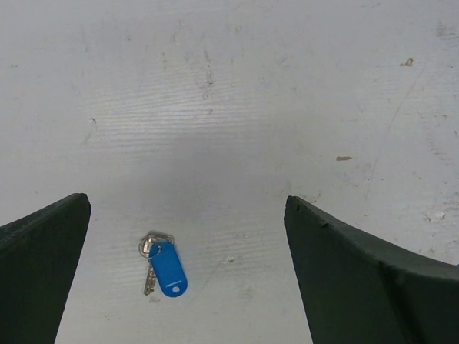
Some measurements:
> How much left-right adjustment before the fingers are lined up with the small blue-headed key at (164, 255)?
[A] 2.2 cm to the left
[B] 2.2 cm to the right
[A] 2.2 cm to the left
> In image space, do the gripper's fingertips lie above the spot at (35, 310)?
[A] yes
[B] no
[A] yes
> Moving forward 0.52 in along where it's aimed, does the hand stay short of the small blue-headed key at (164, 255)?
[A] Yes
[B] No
[A] Yes
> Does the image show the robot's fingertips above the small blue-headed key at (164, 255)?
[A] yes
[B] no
[A] yes
